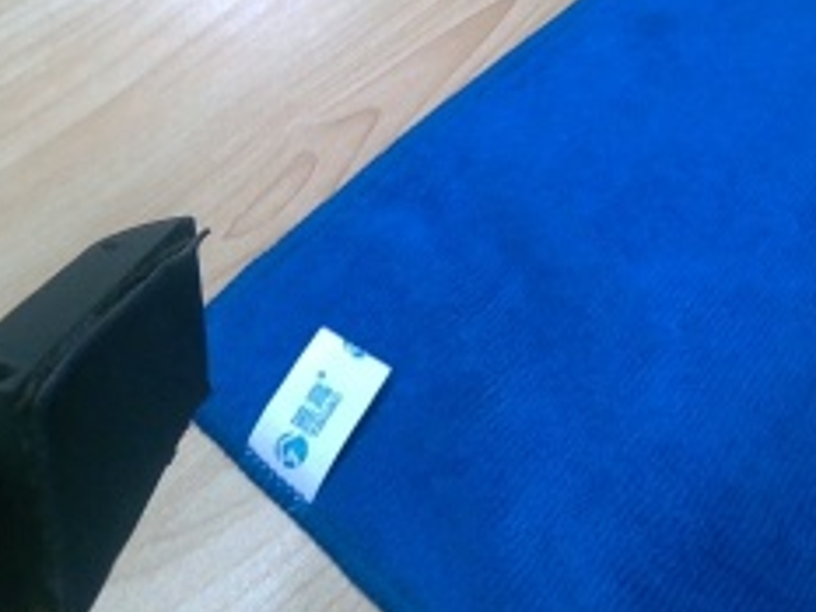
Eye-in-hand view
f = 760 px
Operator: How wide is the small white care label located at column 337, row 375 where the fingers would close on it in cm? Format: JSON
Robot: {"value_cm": 2.0}
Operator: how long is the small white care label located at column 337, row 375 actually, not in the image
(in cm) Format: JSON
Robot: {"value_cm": 3.4}
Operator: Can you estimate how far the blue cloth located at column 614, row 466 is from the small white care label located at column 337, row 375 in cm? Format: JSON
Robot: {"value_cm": 6.9}
